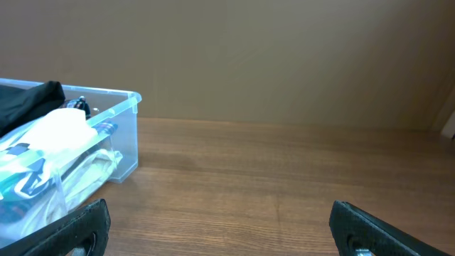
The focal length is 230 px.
Input: What's the spacing between the jaw tips and the container seen at (47,210)?
Output: Approx. 297 mm
Input: Left or right: which way must the jaws travel to line up with the black garment seen at (25,104)?
Output: Left
Input: What's the forward offset of the black garment seen at (25,104) from the fingertips along the tool axis?
Output: Approx. 256 mm
